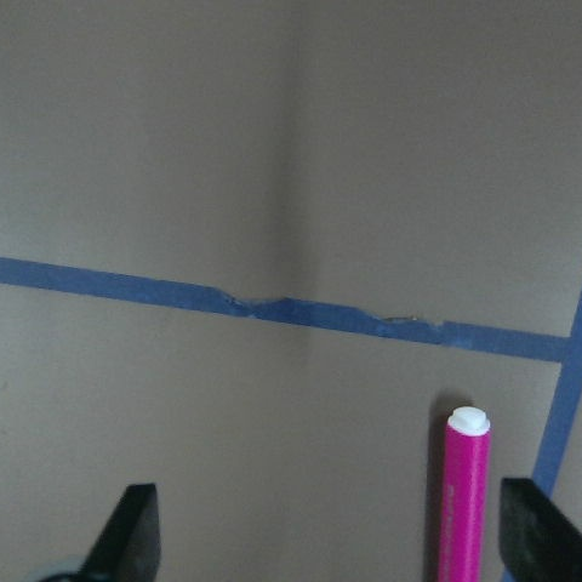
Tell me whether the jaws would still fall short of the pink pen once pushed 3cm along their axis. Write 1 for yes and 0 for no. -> 1
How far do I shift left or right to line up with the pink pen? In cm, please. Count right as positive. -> 6
